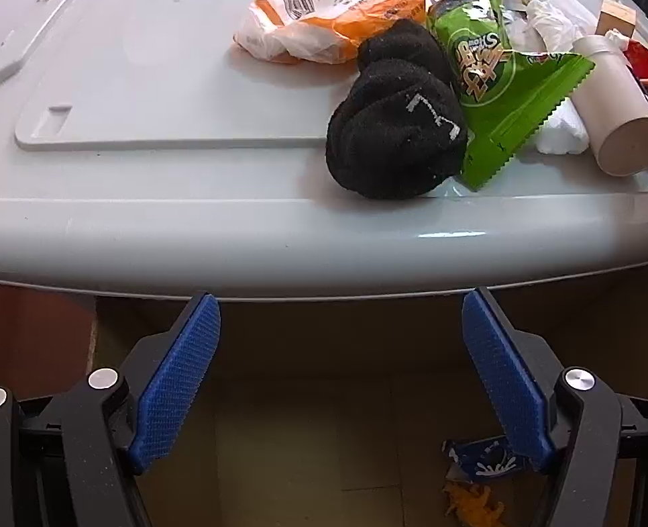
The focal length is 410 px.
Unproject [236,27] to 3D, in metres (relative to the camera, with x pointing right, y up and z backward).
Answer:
(-0.060, 0.151, -0.234)

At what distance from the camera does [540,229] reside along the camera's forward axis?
167mm

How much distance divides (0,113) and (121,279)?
16.0 centimetres

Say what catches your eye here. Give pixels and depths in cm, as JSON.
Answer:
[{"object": "orange scrap", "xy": [477, 507], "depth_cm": 37.9}, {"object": "blue wrapper", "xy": [481, 459], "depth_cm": 39.0}, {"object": "grey plastic lid", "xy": [125, 81], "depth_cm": 20.4}, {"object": "open cardboard box", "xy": [327, 462], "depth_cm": 42.9}]

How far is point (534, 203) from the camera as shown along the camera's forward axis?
172 millimetres

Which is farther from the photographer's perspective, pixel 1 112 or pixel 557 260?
pixel 1 112

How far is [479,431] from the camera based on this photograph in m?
0.445

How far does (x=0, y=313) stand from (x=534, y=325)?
697 mm

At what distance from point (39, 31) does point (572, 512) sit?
1.232 feet

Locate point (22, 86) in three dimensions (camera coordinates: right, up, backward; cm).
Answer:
(-20.5, 10.7, -20.2)

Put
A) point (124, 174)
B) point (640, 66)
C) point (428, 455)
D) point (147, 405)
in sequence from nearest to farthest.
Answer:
point (147, 405) → point (124, 174) → point (640, 66) → point (428, 455)

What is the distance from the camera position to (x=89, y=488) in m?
0.051

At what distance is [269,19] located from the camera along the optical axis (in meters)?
0.196

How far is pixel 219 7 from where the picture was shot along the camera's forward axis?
247 mm

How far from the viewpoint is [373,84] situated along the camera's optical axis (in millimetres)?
145

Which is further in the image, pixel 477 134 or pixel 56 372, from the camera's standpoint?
pixel 56 372

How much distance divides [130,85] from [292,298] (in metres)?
0.154

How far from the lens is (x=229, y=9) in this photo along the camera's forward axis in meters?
0.245
